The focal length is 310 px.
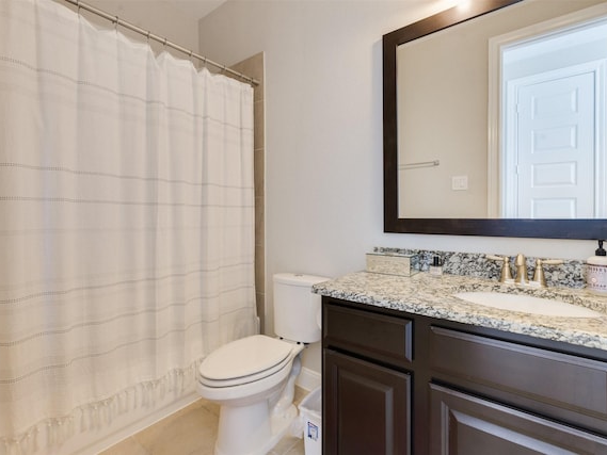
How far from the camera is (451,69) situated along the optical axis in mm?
1326

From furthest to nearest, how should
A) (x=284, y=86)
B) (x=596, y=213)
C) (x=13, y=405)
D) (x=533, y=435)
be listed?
(x=284, y=86)
(x=13, y=405)
(x=596, y=213)
(x=533, y=435)

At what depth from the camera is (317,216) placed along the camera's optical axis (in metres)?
1.78

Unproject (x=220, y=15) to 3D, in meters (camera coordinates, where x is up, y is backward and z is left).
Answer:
(1.56, -2.28, 0.61)

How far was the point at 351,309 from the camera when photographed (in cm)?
108

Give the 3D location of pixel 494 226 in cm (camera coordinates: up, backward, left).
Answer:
(0, -120, -76)

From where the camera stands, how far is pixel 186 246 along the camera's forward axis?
170 cm

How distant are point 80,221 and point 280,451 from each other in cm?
139

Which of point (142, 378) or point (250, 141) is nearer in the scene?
point (142, 378)

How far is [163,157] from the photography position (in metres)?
1.59

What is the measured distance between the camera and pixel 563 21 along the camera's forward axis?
107 centimetres

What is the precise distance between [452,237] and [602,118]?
624 millimetres

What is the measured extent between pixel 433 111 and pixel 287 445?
1727 millimetres

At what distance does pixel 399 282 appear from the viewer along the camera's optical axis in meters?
1.21

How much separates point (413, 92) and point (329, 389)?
133 cm

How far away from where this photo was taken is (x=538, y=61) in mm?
1117

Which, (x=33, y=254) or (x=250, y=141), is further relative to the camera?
(x=250, y=141)

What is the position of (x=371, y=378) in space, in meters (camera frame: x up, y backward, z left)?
(-0.51, -1.03, -0.23)

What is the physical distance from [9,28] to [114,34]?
38 centimetres

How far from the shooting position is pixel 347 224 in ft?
5.47

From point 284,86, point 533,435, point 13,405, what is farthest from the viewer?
point 284,86

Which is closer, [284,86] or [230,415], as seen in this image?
[230,415]

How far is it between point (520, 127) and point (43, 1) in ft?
6.23
